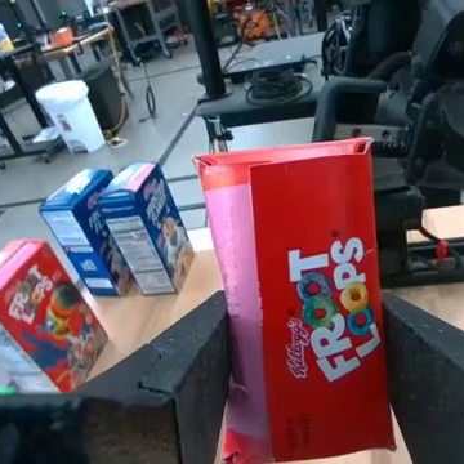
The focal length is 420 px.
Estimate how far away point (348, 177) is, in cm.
9.0
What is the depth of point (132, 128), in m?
4.119
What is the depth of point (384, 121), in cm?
29.6
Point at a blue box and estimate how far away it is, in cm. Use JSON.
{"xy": [70, 212], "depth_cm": 38.9}
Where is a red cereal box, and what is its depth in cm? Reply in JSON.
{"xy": [21, 308], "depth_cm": 31.2}
